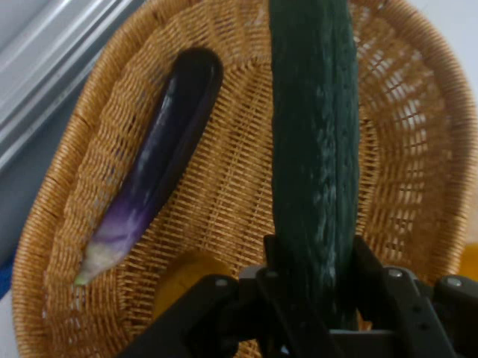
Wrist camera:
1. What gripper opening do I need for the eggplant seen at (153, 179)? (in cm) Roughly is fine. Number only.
4
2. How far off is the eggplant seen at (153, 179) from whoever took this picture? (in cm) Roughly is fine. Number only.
35
